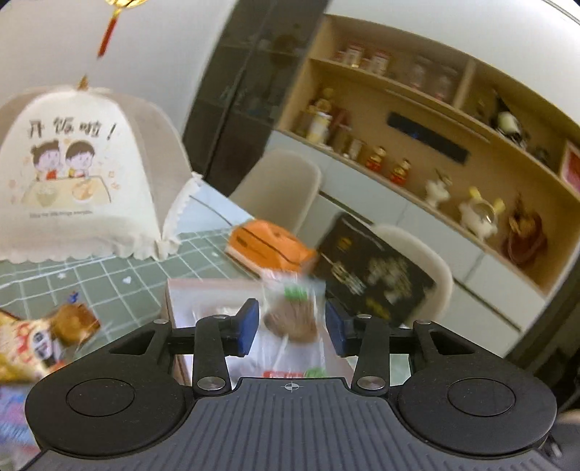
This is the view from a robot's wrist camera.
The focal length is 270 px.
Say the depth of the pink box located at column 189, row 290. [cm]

32.7 cm

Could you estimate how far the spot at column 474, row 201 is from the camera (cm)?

108.8 cm

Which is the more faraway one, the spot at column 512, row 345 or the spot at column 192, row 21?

The spot at column 192, row 21

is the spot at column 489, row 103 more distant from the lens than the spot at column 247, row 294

Yes

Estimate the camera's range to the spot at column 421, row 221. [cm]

110.4 cm

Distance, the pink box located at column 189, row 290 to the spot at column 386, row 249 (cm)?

33.7 cm

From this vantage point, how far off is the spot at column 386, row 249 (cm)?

46.8 cm

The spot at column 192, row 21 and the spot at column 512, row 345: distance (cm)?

267.5 cm

